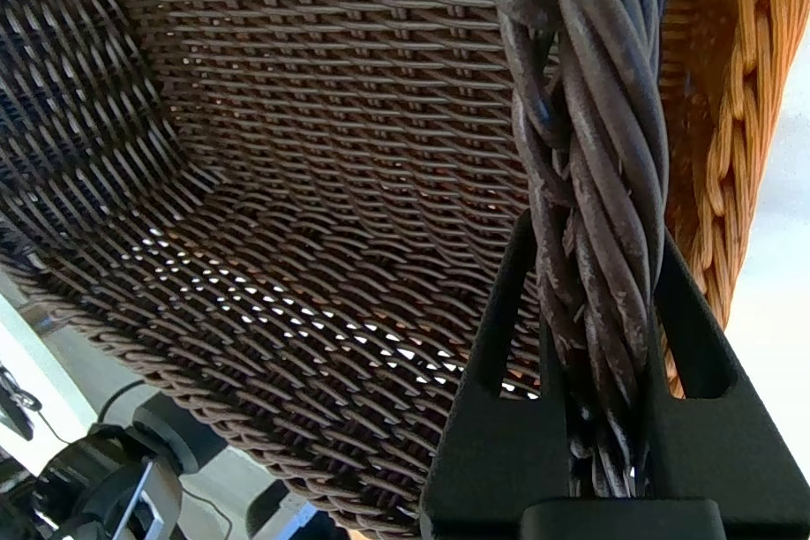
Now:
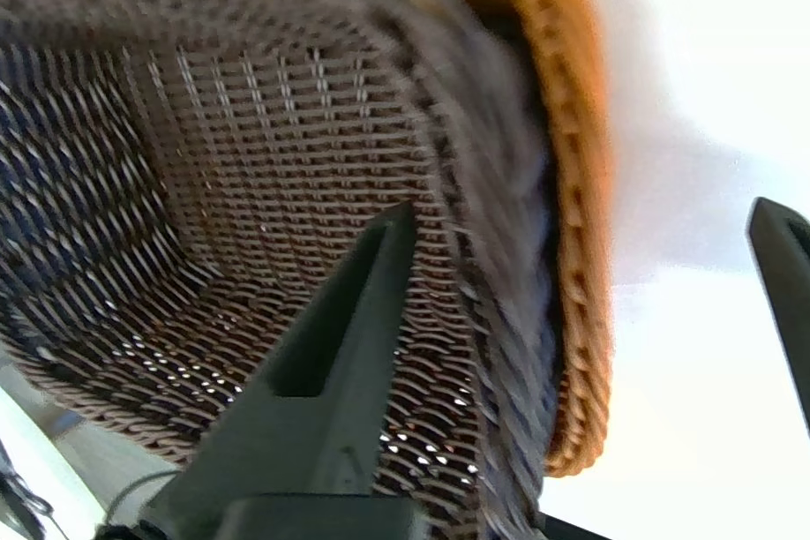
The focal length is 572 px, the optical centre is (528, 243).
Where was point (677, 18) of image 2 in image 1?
out of view
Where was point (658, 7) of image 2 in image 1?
out of view
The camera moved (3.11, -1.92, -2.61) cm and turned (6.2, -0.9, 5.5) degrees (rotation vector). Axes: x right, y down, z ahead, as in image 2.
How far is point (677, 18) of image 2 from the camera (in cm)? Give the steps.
In image 1: out of view, so can't triangulate
Depth ≈ 20.1 cm
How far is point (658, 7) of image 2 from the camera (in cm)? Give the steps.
In image 1: out of view, so can't triangulate
Depth ≈ 20.2 cm
